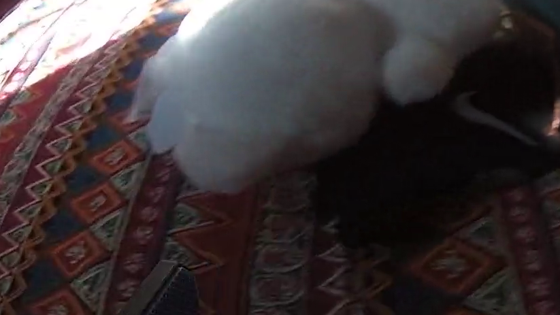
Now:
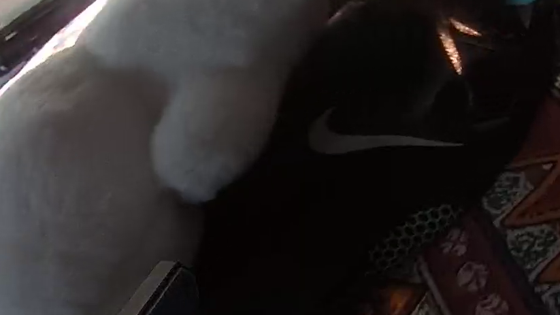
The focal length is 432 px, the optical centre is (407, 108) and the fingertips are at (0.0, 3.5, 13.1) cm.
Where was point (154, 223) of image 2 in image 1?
[364, 102]
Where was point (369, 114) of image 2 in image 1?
[494, 105]
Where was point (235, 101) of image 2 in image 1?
[439, 61]
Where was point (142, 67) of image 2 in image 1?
[387, 12]
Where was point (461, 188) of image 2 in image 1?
[529, 166]
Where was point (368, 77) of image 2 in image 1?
[501, 85]
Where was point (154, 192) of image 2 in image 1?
[373, 86]
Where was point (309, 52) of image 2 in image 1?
[474, 52]
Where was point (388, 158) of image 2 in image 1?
[496, 132]
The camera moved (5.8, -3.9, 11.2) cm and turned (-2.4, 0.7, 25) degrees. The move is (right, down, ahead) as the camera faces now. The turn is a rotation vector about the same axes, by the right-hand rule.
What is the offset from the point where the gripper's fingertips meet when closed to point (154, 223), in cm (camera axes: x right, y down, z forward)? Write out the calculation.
Match in image 1: (364, 102)
Lens distortion: too large to triangulate
Estimated depth ≈ 12.8 cm
Right of the camera ≈ -8.8 cm
Down from the camera ≈ 4.0 cm
From the fingertips = (right, down, depth) - fingertips = (-8.8, 4.0, 12.8) - (0.0, 3.5, 13.1) = (-8.8, 0.5, -0.3) cm
If I closed now, would that point be between the fingertips? no
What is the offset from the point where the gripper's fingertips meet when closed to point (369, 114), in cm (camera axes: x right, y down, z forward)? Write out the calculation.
Match in image 1: (494, 105)
Lens distortion: small
Corrected for the turn = (494, 105) rotated by (2.4, -0.7, -25) degrees = (476, 52)
Disparity in x = 476 - 369 = 107 px
Pixels from centre = 476 - 407 = 69 px
Depth = (focal length · move right - pixels from centre · move ahead) / disparity = (432 · 5.8 - 69 · 11.2) / 107 = (2505.6 - 772.8) / 107 = 1732.8 / 107 = 16.2 cm
Right of the camera = (x - centre x) · depth / focal length = (369 - 407) · 16.2 / 432 = -1.4 cm
Down from the camera = (y - centre y) · depth / focal length = (114 - 108) · 16.2 / 432 = 0.2 cm
From the fingertips = (right, down, depth) - fingertips = (-1.4, 0.2, 16.2) - (0.0, 3.5, 13.1) = (-1.4, -3.3, 3.1) cm
If I closed now, would that point be between the fingertips? no
